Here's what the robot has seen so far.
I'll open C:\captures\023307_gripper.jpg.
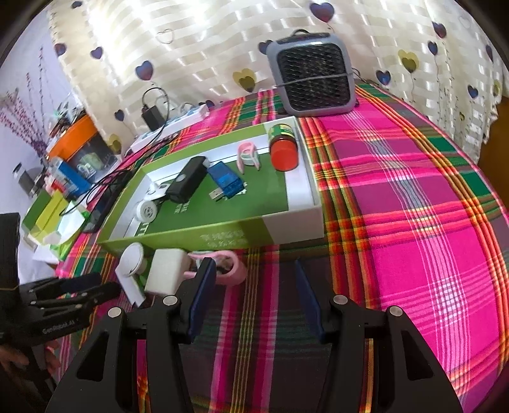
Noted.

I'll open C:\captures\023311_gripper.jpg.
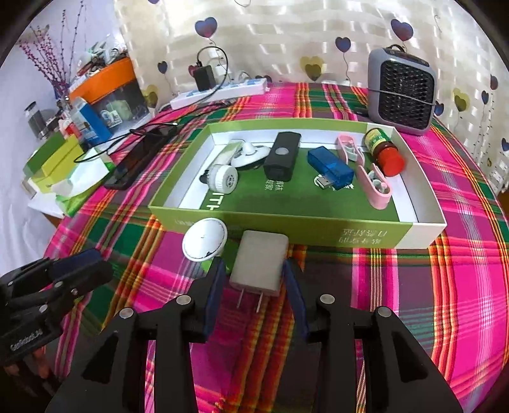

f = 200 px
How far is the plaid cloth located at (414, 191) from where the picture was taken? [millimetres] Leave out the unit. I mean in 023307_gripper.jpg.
129
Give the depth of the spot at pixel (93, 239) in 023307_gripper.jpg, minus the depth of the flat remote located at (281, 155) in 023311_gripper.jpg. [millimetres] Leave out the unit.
77
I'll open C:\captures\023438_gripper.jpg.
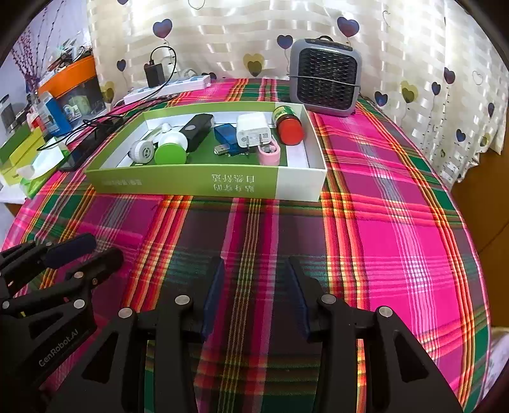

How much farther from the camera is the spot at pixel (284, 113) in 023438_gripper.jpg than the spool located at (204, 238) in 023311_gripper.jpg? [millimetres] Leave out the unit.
84
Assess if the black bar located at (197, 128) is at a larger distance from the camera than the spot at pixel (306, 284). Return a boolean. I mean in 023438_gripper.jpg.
true
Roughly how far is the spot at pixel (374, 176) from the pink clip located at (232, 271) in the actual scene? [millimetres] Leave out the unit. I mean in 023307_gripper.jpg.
149
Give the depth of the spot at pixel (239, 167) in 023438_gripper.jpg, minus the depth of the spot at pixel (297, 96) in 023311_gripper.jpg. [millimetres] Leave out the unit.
-218
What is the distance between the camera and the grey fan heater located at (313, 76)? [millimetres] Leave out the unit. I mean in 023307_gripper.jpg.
211
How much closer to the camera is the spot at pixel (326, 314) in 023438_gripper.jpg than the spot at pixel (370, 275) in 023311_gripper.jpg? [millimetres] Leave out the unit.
47
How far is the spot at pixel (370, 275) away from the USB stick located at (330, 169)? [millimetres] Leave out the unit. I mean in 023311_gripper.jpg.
99
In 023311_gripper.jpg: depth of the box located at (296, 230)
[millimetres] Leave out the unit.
128
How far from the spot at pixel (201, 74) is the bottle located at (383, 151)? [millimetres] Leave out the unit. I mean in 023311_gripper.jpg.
438
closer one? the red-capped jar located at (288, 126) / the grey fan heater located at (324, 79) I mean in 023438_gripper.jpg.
red-capped jar
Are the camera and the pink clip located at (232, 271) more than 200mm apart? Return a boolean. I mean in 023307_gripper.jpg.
false
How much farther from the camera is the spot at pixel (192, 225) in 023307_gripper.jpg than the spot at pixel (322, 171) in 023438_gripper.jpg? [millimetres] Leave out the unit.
54
